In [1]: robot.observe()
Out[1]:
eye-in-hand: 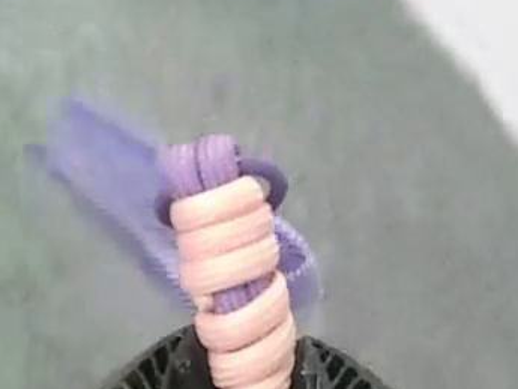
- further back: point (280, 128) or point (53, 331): point (280, 128)
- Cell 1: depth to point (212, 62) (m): 0.492
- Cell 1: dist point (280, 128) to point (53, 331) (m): 0.203
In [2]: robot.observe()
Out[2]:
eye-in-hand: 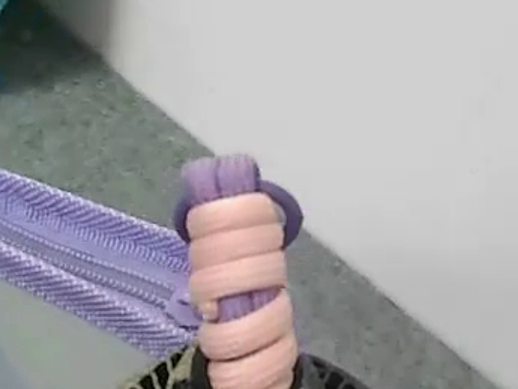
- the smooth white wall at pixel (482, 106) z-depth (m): 0.379
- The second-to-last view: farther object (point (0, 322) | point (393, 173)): point (393, 173)
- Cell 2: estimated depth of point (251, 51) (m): 0.476
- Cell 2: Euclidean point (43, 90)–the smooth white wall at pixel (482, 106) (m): 0.338
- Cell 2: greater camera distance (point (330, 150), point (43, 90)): point (43, 90)
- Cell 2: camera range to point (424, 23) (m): 0.383
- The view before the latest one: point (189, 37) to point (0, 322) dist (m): 0.242
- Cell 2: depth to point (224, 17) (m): 0.478
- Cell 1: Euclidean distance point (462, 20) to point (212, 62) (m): 0.190
